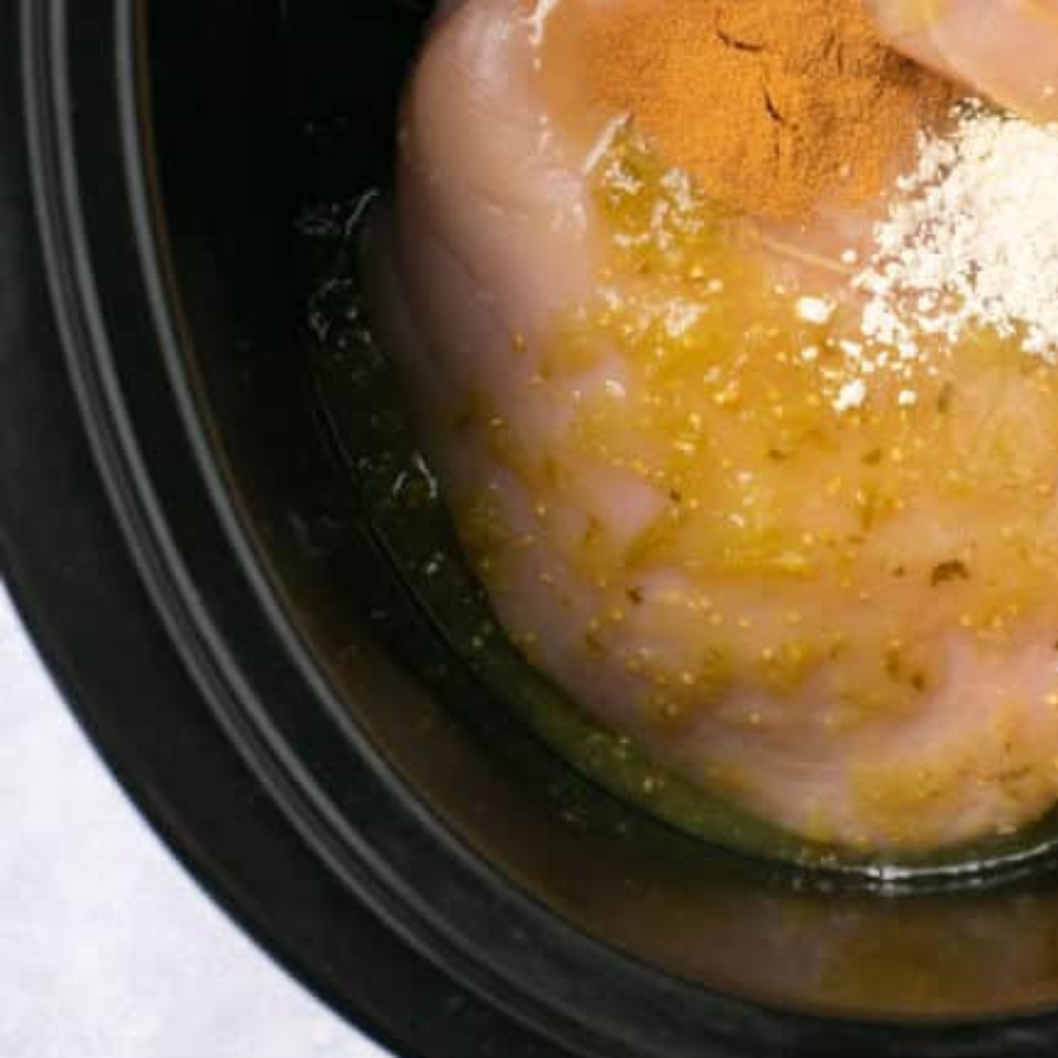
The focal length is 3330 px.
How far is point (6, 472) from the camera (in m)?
0.438
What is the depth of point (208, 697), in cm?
44.4
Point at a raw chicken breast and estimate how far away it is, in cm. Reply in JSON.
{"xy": [744, 448], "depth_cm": 50.1}
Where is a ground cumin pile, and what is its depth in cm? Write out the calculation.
Location: (768, 81)
Edges: (621, 15), (915, 147)
Apparent size = sqrt((915 - 621)^2 + (147 - 15)^2) = 322 px
True size: about 4.9 cm
Depth = focal length * true size / apparent size = 3330 * 4.9 / 322 = 50.7 cm
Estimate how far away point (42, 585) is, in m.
0.439
